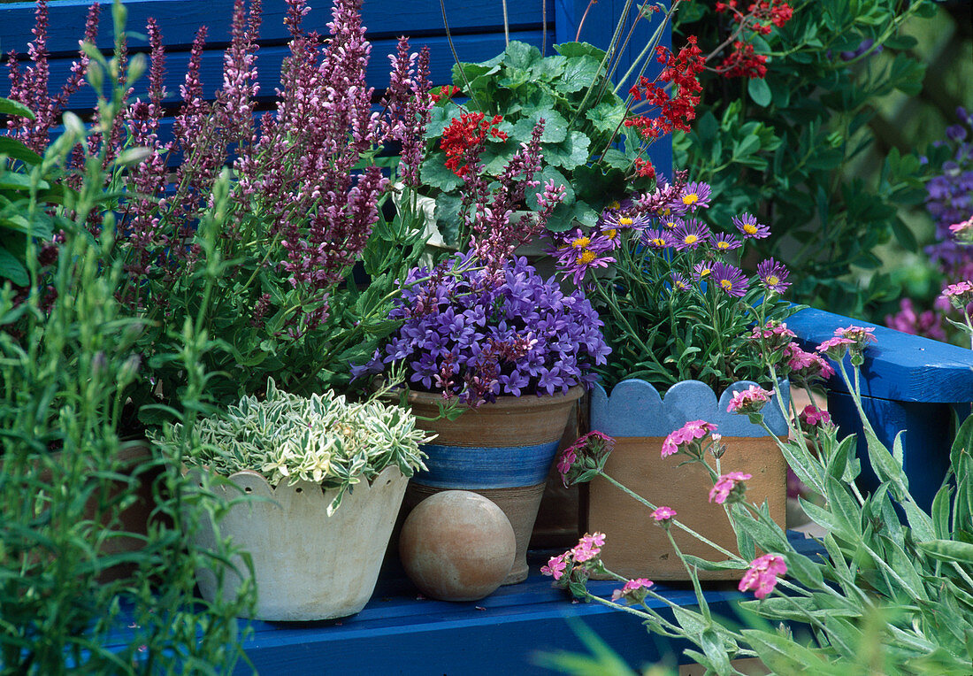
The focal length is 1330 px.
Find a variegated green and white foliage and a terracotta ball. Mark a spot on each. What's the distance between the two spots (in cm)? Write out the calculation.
Variegated green and white foliage: at (310, 439), depth ≈ 112.5 cm
Terracotta ball: at (457, 546), depth ≈ 119.1 cm
Gap in the image plane ≈ 15.9 cm
Depth gap = 119.1 - 112.5 = 6.6 cm
Distance = sqrt(gap in the image plane^2 + depth gap^2) = sqrt(15.9^2 + 6.6^2) = 17.2 cm
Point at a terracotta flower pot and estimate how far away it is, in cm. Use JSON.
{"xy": [305, 544], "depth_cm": 113.3}
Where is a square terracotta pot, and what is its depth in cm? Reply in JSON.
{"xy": [674, 480], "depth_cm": 127.5}
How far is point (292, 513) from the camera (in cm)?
112.2
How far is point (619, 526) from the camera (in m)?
1.29
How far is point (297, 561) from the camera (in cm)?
113.6
